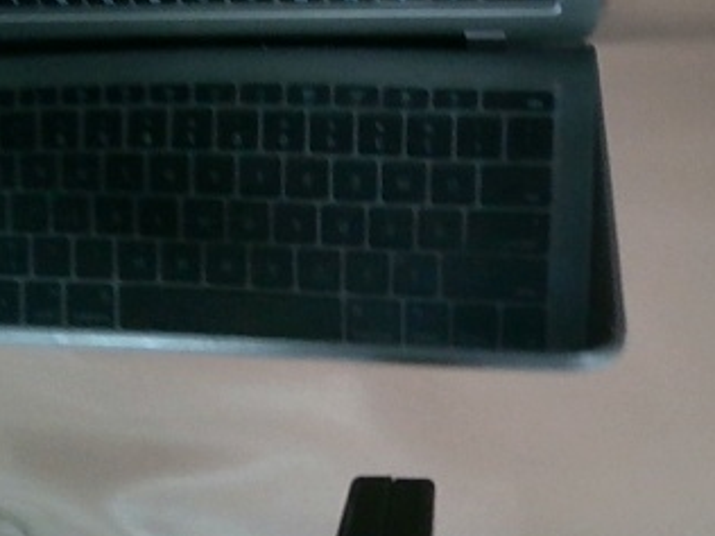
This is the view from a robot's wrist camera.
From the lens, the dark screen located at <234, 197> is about 24 centimetres away.
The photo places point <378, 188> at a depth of 24 centimetres.
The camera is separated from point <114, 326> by 20 centimetres.
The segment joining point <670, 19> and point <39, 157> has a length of 22 centimetres.
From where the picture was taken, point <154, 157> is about 27 centimetres away.
